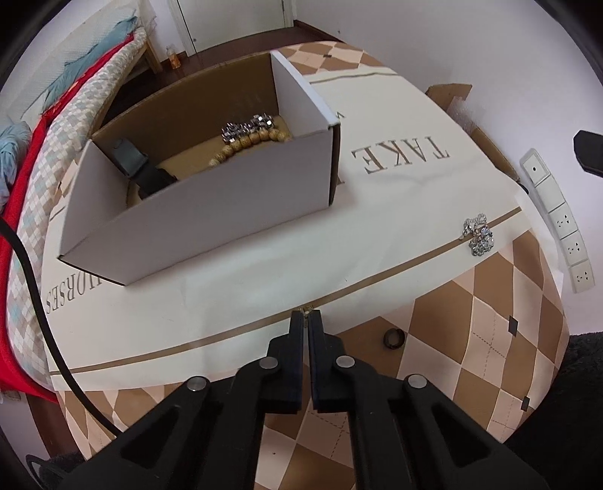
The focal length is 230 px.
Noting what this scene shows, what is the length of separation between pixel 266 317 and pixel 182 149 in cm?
17.6

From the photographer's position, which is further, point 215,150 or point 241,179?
point 215,150

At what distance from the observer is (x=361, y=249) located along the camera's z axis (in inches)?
5.81

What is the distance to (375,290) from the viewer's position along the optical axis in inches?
5.47

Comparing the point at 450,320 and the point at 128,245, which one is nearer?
the point at 128,245

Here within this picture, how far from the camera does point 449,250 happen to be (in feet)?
0.473

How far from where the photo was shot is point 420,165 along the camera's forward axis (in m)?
0.168

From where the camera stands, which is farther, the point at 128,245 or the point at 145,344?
the point at 145,344

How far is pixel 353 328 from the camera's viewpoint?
0.435ft

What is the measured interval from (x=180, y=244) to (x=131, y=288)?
0.234ft

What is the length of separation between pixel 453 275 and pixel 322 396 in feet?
0.420

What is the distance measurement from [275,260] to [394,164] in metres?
0.122

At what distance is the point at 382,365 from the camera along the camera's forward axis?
12.4 centimetres

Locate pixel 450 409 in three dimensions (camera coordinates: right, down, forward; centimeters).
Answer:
(4.6, 4.8, 4.9)

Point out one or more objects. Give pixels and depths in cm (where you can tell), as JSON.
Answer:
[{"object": "wooden bead bracelet", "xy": [248, 145]}, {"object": "black watch", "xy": [139, 169], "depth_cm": 13.0}, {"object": "dark ring", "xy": [393, 337]}, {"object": "white cardboard box", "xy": [211, 210], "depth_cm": 11.4}]

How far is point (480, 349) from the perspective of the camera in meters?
0.120

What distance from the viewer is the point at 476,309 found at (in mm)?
130

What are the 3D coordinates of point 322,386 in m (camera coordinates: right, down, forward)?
(0.006, 0.044, 0.070)
